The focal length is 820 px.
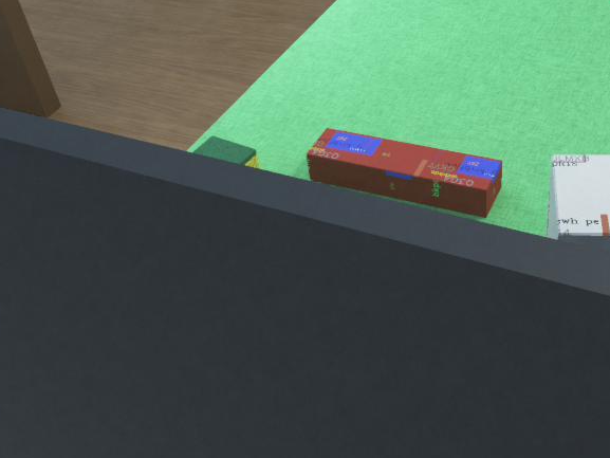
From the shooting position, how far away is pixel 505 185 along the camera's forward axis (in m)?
0.821

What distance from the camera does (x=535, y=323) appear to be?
0.948 feet

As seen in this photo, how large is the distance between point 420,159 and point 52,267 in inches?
17.83

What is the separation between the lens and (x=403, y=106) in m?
0.951

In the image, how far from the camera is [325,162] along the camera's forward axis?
84.2cm

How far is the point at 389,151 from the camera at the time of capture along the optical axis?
83.0 centimetres

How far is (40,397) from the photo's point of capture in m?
0.594

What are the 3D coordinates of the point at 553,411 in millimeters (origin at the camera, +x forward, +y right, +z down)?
(317, 97, 72)

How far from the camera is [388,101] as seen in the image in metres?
0.963

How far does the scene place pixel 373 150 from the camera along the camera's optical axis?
835 millimetres

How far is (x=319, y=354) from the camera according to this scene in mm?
374

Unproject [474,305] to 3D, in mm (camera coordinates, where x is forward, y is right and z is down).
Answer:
(299, 62, 28)

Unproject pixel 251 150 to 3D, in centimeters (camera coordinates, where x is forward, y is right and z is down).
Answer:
(86.6, -5.7, -8.2)
